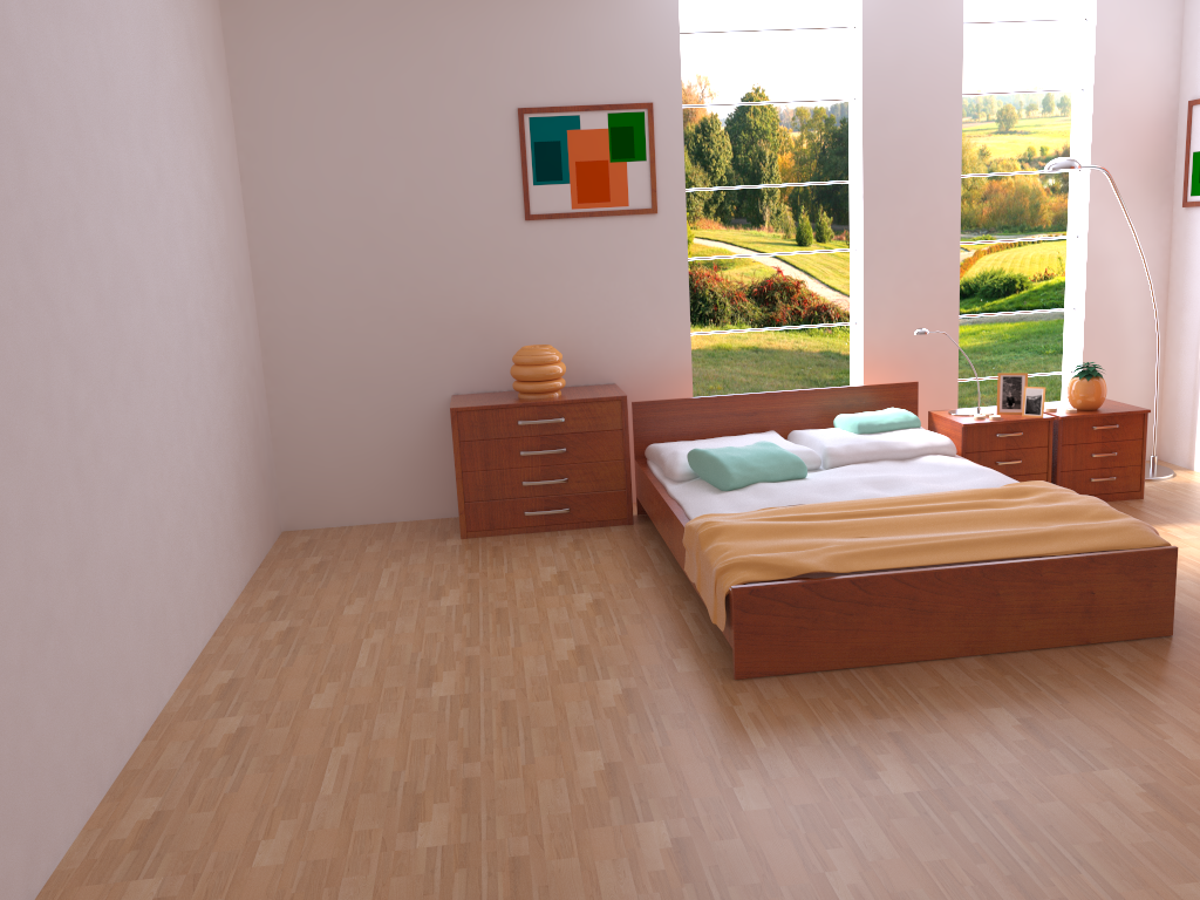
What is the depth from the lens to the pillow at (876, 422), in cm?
488.7
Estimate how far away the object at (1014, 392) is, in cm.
486.1
